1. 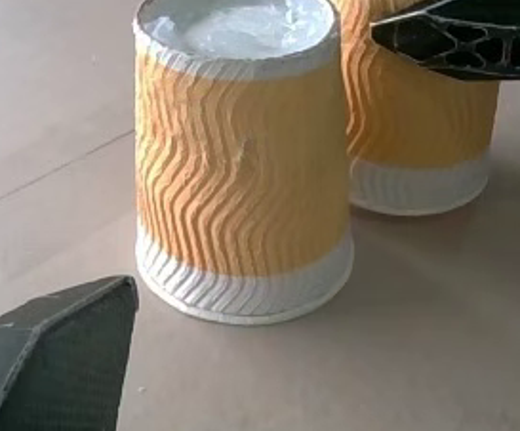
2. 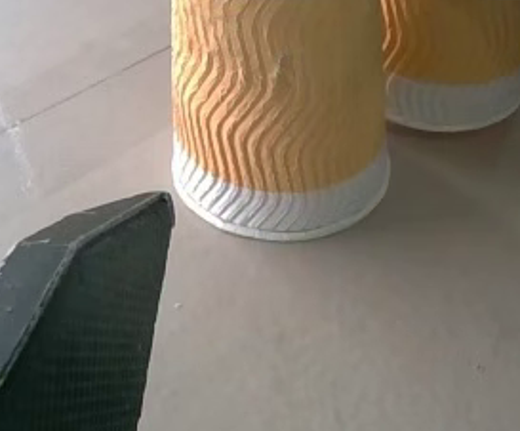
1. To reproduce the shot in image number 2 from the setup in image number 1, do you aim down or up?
Down
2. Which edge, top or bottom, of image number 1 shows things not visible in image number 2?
Top
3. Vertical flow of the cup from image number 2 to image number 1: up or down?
Down
